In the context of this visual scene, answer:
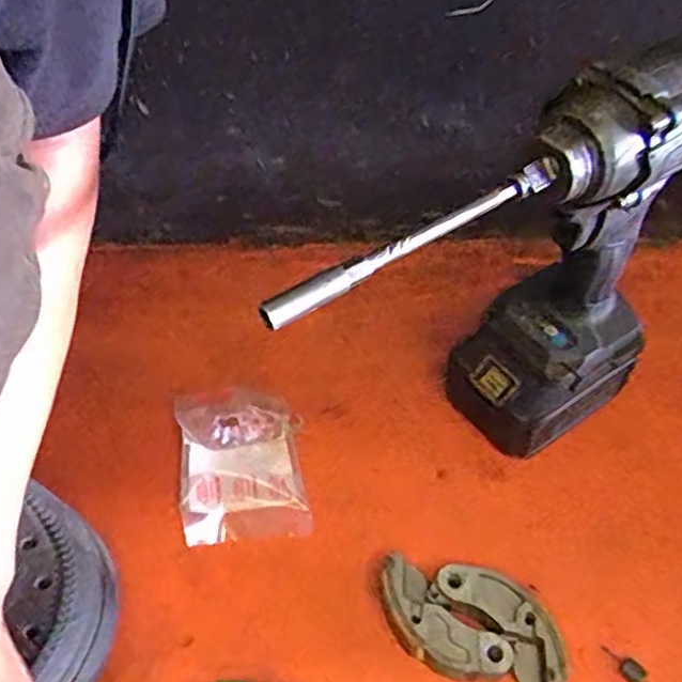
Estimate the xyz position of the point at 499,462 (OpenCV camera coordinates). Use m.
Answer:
(0.108, 0.083, 0.492)

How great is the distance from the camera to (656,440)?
1.658 ft

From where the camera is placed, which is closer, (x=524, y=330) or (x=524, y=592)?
(x=524, y=592)

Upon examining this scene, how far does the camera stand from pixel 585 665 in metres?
0.40

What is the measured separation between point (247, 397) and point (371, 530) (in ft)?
0.42

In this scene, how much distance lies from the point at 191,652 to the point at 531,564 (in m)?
0.21

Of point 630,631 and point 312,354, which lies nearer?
point 630,631

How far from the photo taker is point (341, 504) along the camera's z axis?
47.5cm

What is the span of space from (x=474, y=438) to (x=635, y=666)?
167mm

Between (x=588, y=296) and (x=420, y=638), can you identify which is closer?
(x=420, y=638)

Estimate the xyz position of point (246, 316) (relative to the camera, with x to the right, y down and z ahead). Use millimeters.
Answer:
(-76, -19, 576)

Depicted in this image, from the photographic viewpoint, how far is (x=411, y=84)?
0.50 m

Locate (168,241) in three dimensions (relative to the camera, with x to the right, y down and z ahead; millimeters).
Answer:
(-146, -84, 608)

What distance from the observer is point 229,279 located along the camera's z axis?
0.60m

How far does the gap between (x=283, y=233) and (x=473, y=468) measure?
0.26 meters

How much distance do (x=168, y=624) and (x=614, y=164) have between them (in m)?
0.34

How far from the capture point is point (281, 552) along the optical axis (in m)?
0.45

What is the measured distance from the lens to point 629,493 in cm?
47.4

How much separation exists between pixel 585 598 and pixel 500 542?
5.8 cm

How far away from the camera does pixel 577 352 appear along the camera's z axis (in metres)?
0.44

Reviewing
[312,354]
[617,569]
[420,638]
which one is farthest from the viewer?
[312,354]

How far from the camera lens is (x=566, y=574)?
1.436 feet

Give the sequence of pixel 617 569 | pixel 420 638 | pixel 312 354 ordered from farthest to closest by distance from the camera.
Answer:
pixel 312 354
pixel 617 569
pixel 420 638
